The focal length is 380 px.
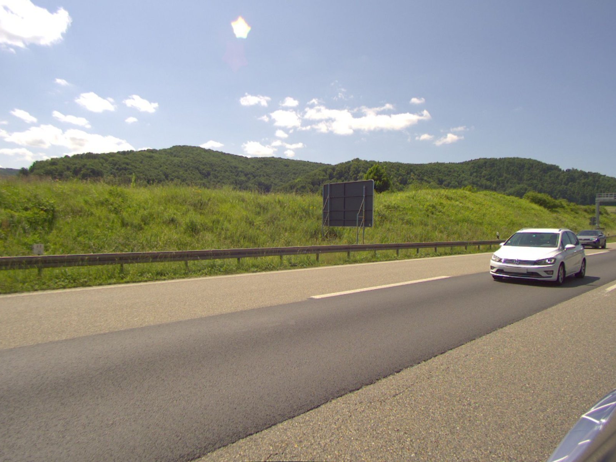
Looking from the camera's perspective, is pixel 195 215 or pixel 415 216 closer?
pixel 195 215

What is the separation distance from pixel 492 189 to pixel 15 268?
64625 millimetres

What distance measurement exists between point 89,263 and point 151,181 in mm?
10643

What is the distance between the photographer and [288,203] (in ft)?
75.6

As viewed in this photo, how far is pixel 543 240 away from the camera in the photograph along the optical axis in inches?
533

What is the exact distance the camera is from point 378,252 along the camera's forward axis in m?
19.6

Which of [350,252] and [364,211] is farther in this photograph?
[364,211]

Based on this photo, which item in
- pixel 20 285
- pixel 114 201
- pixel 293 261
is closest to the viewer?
pixel 20 285

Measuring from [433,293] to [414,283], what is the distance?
1.52 metres

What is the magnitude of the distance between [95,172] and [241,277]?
12250mm

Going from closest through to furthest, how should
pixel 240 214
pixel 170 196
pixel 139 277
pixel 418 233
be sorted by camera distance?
pixel 139 277 → pixel 170 196 → pixel 240 214 → pixel 418 233

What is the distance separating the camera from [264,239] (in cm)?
1874

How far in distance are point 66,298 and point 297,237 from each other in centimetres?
1321

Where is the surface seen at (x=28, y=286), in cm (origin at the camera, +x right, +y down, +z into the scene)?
(-662, 127, 871)

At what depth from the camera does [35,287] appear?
8.79 metres

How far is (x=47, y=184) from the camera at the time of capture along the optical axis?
1509cm

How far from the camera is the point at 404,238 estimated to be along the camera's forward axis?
21053 mm

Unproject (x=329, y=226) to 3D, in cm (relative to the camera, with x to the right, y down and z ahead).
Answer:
(128, -22, 2269)

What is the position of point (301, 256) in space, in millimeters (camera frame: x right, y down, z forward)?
(-290, 1023, 15989)

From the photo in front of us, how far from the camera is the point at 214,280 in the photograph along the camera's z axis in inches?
426

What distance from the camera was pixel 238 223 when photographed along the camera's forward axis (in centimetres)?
1903

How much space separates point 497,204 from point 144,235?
4489cm

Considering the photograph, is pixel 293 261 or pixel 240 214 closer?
pixel 293 261
